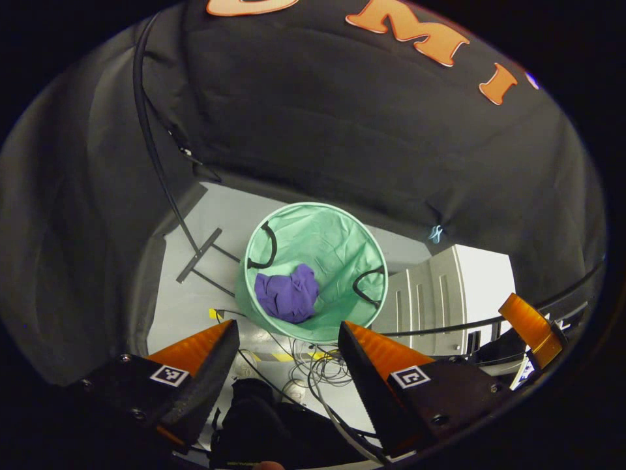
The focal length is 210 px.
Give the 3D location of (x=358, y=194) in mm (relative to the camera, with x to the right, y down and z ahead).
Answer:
(235, -233, 1036)

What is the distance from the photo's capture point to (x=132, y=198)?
0.58m

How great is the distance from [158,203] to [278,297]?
2.385ft

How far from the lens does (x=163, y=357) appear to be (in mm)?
74

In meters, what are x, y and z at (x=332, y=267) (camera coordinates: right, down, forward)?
(0.075, 0.138, 0.759)

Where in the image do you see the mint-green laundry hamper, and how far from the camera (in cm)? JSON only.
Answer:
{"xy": [332, 235], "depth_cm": 68.5}

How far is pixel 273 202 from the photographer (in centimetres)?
110.1

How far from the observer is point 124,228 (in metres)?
0.57

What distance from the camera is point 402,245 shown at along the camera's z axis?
1.29 m

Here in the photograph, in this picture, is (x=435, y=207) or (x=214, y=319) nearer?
(x=214, y=319)

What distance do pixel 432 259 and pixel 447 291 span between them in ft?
0.47

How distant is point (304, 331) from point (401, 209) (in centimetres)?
94.1

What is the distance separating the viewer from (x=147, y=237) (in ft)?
2.42

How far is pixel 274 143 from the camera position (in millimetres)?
725

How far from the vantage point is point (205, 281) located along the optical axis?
0.80 meters

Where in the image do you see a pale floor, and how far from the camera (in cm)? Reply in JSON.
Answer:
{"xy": [188, 307], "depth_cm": 72.4}

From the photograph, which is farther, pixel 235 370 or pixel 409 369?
pixel 235 370

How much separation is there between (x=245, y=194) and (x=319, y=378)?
110.1cm

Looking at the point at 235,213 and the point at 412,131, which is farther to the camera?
the point at 235,213
